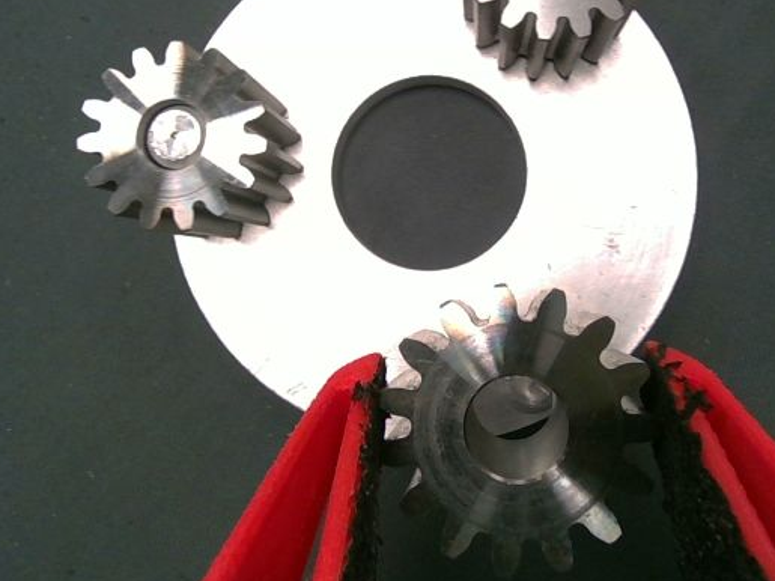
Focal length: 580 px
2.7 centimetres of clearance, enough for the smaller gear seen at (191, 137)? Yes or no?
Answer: no
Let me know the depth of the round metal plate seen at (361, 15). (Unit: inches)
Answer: ~6.1 inches
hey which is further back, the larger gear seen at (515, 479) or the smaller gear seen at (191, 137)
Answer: the smaller gear
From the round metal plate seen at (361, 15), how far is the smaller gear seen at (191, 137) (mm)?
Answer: ~56 millimetres
